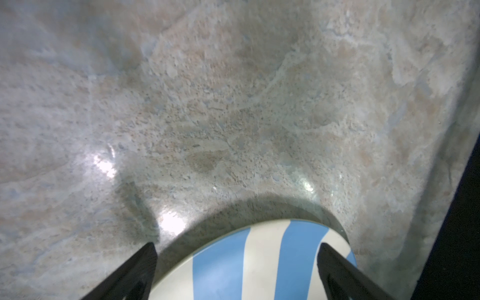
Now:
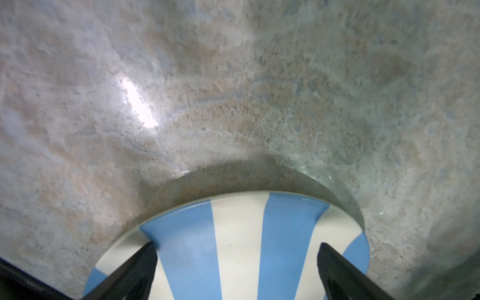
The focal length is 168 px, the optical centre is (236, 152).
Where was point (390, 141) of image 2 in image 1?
[246, 198]
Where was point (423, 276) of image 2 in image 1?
[374, 275]
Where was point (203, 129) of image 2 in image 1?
[69, 259]
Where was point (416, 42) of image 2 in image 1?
[213, 137]
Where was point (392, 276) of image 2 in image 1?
hidden
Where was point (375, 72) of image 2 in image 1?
[194, 165]
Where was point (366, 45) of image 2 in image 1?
[173, 154]
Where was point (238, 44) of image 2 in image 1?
[64, 196]
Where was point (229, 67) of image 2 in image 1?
[65, 212]
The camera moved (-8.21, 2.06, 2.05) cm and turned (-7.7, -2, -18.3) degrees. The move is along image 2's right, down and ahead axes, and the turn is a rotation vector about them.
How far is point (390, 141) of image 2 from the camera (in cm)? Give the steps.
In image 1: (246, 198)
Lens distortion: small
Corrected for the turn = (246, 198) rotated by (7.7, 2, 18.3) degrees = (240, 177)
Parallax in x = 240 − 390 = -150 px
Pixels from centre = 240 − 236 = 4 px
Depth = (focal length × move right − pixels from centre × move ahead) / parallax = (168 × (-8.21) − 4 × 2.05) / (-150) = (-1379.28 − 8.2) / (-150) = -1387.48 / (-150) = 9.2 cm
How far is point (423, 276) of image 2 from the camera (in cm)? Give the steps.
In image 1: (374, 275)
Lens distortion: small, but non-square pixels can throw off triangulation
Depth ≈ 17.5 cm
